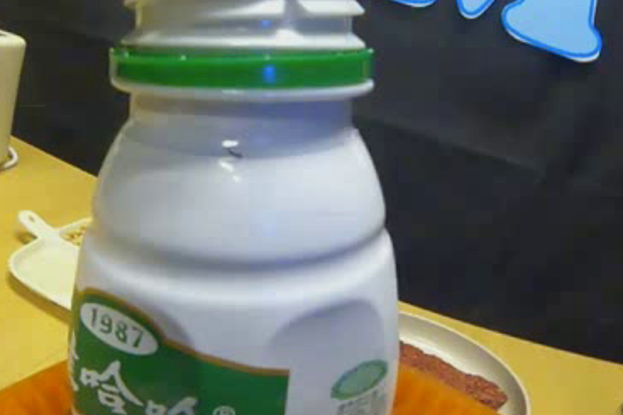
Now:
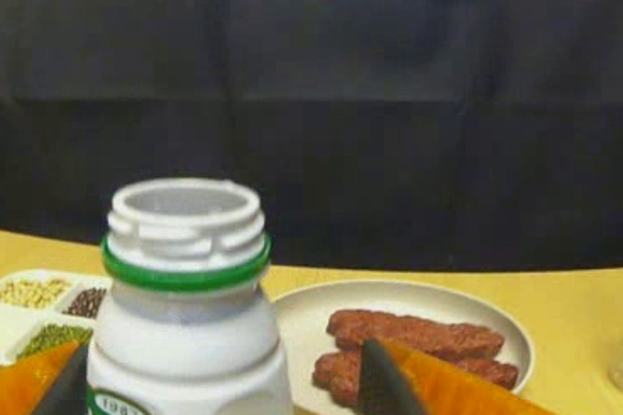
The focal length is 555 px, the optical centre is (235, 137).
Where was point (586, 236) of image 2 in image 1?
[603, 327]
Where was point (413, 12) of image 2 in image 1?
[525, 77]
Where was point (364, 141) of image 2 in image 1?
[440, 181]
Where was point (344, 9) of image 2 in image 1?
[463, 55]
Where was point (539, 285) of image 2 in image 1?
[548, 358]
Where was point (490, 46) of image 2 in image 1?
[583, 128]
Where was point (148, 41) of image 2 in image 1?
hidden
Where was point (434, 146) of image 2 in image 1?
[500, 203]
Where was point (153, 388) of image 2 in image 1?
moved
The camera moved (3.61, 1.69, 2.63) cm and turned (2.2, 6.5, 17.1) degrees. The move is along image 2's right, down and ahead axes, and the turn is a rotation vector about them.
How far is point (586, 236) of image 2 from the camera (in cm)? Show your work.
In image 1: (603, 327)
Lens distortion: too large to triangulate
Depth: about 63.6 cm
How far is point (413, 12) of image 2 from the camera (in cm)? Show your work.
In image 1: (525, 77)
Lens distortion: too large to triangulate
Depth: about 63.9 cm
